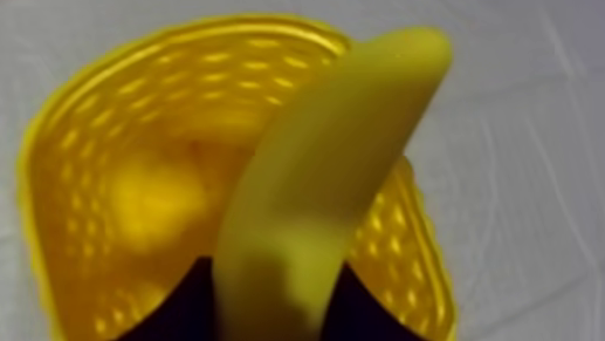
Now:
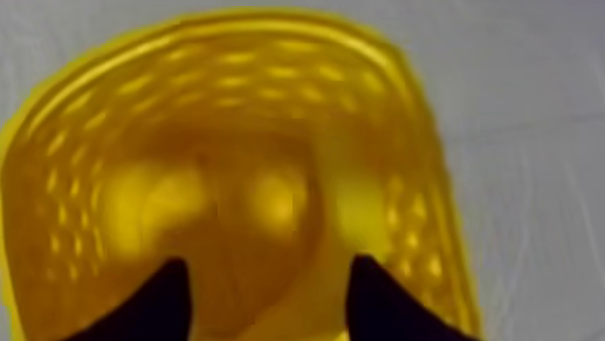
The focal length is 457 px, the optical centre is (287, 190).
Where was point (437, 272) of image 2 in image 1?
[398, 223]
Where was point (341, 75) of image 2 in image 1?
[304, 63]
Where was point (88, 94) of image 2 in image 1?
[94, 96]
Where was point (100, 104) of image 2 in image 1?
[104, 104]
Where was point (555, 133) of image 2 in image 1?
[513, 101]
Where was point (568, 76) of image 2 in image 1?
[523, 49]
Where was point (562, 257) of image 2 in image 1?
[528, 214]
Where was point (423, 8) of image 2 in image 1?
[381, 0]
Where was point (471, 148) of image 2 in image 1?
[432, 120]
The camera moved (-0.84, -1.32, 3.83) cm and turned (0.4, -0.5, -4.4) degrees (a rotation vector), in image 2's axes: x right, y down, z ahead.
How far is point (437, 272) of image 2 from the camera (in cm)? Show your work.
Match in image 1: (398, 223)
Lens distortion: too large to triangulate
Estimated depth ≈ 19.0 cm
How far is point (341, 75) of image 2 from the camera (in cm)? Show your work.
Match in image 1: (304, 63)
Lens distortion: small
With the camera's turn undone = (304, 63) rotated by (-0.4, 0.5, 4.4) degrees = (318, 68)
Shift in x = 318 - 341 = -23 px
Pixels from centre = 318 - 287 = 31 px
Depth = (focal length × move right - pixels from centre × move ahead) / shift = (457 × (-0.84) - 31 × 3.83) / (-23) = (-383.88 - 118.73) / (-23) = -502.61 / (-23) = 21.9 cm
